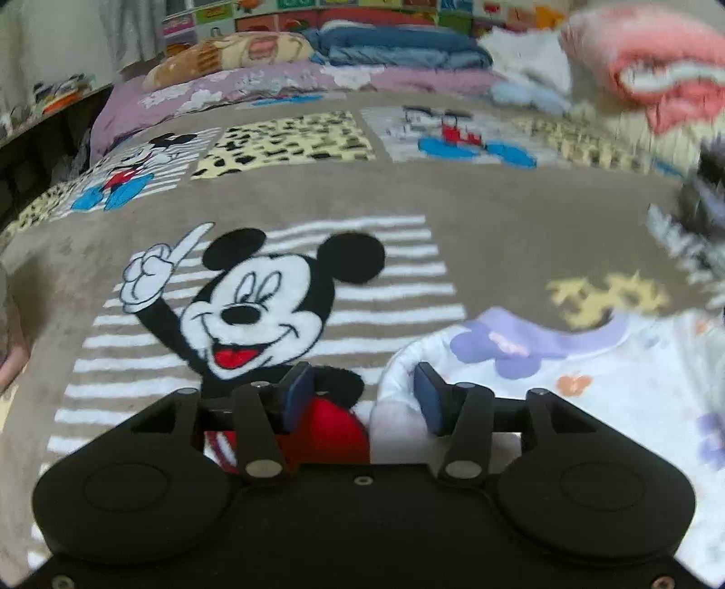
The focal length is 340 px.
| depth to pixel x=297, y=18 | 102 centimeters. |
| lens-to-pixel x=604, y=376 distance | 15 centimeters. |
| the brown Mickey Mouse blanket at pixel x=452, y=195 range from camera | 34 centimeters. |
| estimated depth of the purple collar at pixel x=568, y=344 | 16 centimeters. |
